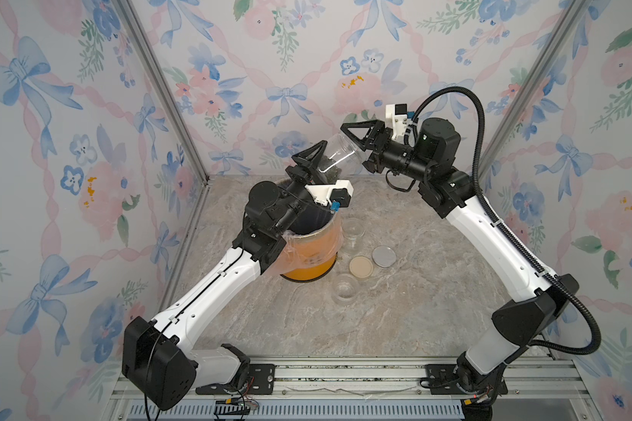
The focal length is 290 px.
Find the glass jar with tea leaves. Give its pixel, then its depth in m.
(354, 233), 0.930 m
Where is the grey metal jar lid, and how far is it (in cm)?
(382, 256), 99.2 cm
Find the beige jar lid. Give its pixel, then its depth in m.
(361, 266), 0.958 m
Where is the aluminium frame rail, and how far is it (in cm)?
(300, 388), 75.0 cm
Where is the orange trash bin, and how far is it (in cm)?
(314, 273), 94.0 cm
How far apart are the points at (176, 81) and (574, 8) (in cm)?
116.5
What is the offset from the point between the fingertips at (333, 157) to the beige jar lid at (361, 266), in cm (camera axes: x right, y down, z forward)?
10.4, 31.2, 32.2
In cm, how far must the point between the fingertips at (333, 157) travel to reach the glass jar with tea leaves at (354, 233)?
36.1
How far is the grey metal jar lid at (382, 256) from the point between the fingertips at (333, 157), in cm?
49.0
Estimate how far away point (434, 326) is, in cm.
85.2
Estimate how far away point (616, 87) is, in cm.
66.9
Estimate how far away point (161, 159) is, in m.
0.965
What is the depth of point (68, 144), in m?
0.590
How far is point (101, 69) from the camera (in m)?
0.693
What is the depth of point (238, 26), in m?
0.821
